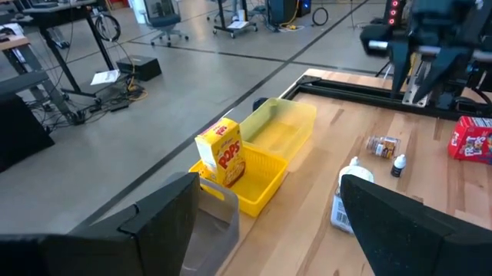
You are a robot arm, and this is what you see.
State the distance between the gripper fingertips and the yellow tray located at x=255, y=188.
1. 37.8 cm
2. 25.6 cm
1. 37.8 cm
